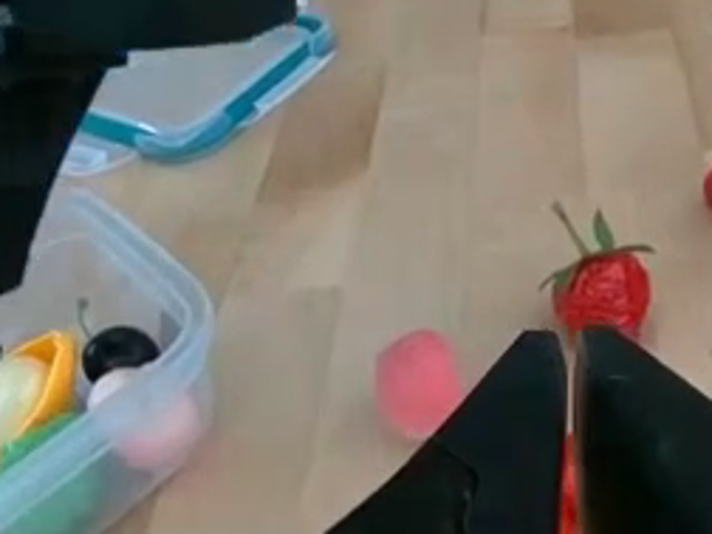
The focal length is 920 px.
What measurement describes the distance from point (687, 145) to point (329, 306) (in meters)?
0.157

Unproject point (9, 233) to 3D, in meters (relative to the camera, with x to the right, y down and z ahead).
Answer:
(-0.097, -0.010, 0.277)

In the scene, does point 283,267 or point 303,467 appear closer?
point 303,467

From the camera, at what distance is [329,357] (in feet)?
1.052

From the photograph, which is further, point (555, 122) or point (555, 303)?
point (555, 122)

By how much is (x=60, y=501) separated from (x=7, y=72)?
0.119 metres

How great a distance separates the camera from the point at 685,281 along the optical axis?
0.994ft

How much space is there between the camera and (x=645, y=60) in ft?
1.330

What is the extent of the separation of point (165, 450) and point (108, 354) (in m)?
0.042

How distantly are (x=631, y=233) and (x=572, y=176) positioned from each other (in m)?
0.042

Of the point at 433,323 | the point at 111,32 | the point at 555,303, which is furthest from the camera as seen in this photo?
the point at 433,323

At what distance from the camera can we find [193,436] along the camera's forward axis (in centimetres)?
29.8

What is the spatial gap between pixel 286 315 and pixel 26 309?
0.317 feet

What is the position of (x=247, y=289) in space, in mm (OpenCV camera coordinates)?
(-40, 8, 358)

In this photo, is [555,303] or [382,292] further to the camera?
[382,292]

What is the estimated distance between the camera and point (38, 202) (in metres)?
0.279

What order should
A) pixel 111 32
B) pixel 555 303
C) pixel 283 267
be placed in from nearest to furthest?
1. pixel 111 32
2. pixel 555 303
3. pixel 283 267

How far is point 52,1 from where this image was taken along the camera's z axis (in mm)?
213

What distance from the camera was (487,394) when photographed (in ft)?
0.279

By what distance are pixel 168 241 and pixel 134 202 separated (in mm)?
39

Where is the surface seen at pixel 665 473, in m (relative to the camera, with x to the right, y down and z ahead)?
(0.024, 0.016, 0.068)

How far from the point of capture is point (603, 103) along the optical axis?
15.33 inches

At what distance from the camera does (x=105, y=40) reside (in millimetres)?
216
